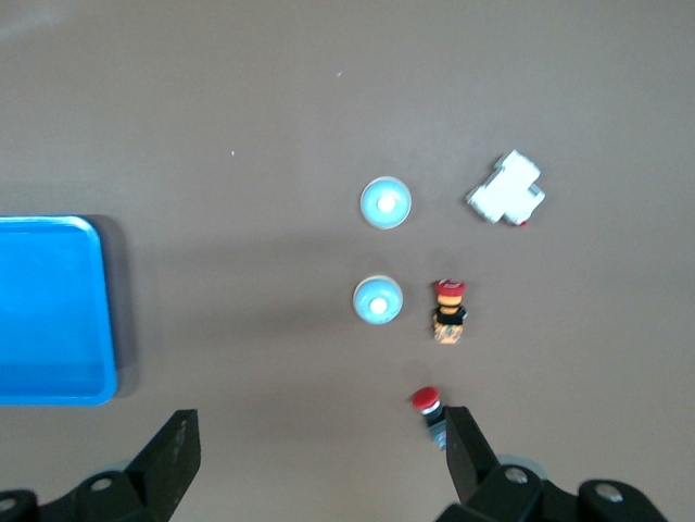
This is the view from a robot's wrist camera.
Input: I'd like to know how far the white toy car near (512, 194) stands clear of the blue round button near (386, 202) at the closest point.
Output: 2.5 in.
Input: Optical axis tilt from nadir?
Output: 10 deg.
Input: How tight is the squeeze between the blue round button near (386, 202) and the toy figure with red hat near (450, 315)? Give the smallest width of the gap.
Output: 3.5 in.
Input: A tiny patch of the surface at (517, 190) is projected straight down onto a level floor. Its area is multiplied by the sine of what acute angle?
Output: 88 deg.
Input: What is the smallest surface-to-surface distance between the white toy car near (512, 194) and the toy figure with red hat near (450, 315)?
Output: 3.2 in.
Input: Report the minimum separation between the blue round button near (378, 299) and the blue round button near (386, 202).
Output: 2.3 in.
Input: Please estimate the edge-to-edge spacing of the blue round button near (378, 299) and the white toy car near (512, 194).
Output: 5.1 in.
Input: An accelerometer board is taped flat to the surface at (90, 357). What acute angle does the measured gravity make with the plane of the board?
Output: 89 deg.
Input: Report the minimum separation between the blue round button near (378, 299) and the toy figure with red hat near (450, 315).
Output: 1.6 in.
